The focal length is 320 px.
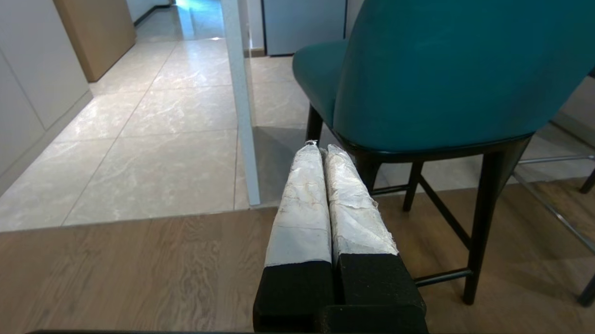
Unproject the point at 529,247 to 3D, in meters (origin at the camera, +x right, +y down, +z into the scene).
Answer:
(0.750, 0.261, 1.020)

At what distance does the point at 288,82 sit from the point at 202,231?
1.328 metres

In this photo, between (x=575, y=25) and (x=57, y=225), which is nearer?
(x=575, y=25)

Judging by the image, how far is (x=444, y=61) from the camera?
37.3cm

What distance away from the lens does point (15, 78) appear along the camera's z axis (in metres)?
1.334

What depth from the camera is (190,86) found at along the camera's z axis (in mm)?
2071

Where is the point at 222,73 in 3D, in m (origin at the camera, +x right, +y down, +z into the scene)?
(-0.533, -0.666, 2.250)

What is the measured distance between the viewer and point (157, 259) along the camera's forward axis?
3.242ft

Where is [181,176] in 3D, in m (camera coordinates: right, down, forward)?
(-0.487, 0.041, 1.322)

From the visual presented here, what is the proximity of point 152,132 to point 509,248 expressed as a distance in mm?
1605

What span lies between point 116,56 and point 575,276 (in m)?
2.990

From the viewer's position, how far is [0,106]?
125.0 cm

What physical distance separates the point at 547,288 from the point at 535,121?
68.9 centimetres

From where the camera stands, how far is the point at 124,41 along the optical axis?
264.9 centimetres

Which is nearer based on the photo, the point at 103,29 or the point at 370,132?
the point at 370,132

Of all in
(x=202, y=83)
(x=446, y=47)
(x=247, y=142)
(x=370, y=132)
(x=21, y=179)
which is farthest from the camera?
(x=202, y=83)

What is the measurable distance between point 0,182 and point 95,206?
0.429 metres

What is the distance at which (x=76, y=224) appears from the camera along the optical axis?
1106 mm

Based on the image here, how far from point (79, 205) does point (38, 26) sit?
0.979 m

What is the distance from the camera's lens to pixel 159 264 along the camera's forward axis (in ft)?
3.189

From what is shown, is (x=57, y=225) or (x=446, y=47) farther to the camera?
(x=57, y=225)

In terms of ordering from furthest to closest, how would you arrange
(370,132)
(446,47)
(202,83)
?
(202,83)
(370,132)
(446,47)

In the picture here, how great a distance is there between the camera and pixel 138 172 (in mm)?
1348
